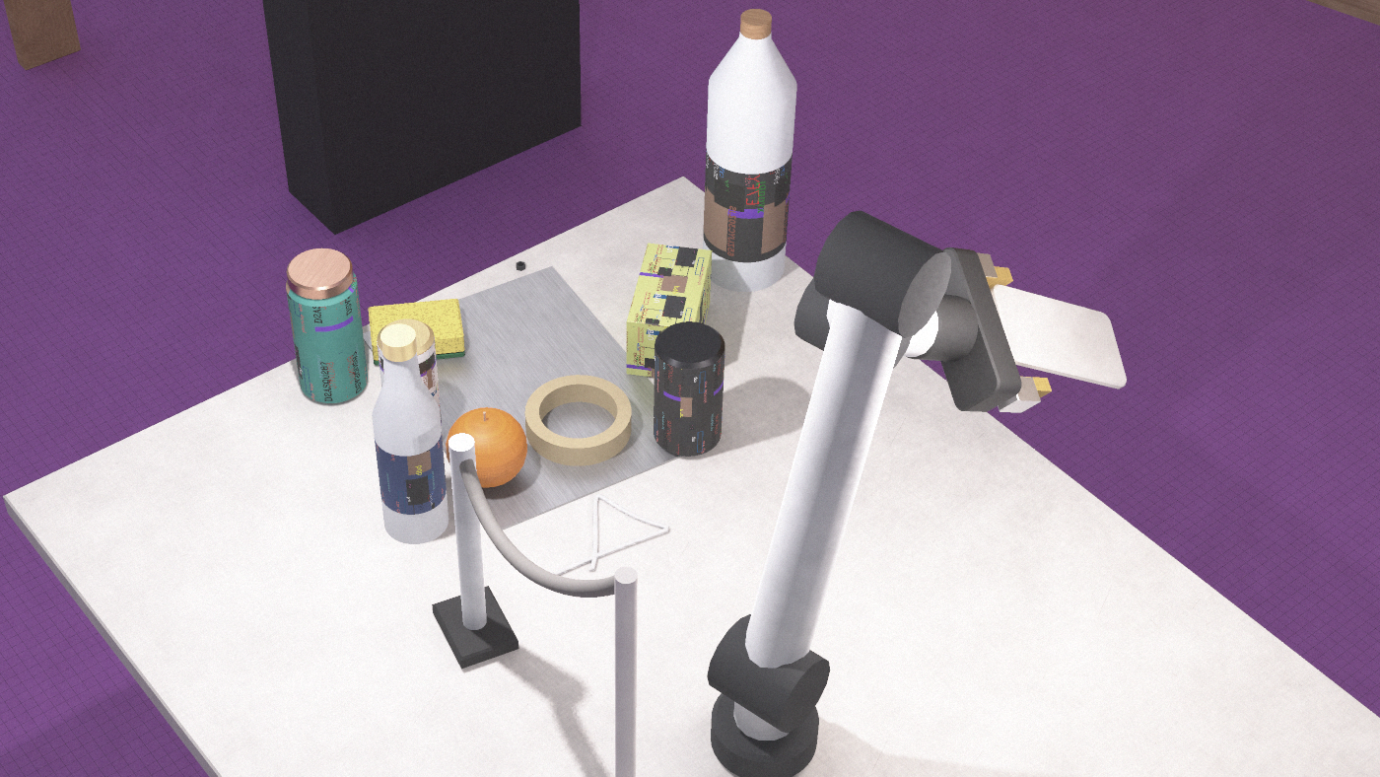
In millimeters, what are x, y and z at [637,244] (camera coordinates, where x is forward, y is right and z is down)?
(2229, -57, -156)

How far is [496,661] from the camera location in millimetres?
1804

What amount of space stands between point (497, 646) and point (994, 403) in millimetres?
478

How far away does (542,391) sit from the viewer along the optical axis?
79.41 inches

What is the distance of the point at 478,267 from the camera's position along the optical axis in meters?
3.525

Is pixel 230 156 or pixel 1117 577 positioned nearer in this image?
pixel 1117 577

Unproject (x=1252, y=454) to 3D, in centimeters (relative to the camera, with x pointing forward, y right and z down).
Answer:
(323.6, 88.2, 10.3)

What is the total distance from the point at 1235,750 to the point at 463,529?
679 mm

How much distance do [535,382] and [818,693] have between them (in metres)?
0.520

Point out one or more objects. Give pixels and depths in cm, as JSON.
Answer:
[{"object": "bottle", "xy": [408, 445], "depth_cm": 181.5}]

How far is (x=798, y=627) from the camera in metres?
1.633

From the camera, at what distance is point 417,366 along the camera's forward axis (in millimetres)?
1787

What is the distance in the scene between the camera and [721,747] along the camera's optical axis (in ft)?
5.617

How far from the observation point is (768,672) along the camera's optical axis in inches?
64.96

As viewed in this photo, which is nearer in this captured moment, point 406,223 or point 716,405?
point 716,405

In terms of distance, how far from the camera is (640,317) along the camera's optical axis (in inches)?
79.86

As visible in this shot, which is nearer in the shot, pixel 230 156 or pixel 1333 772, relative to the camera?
pixel 1333 772

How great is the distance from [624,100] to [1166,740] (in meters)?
2.356
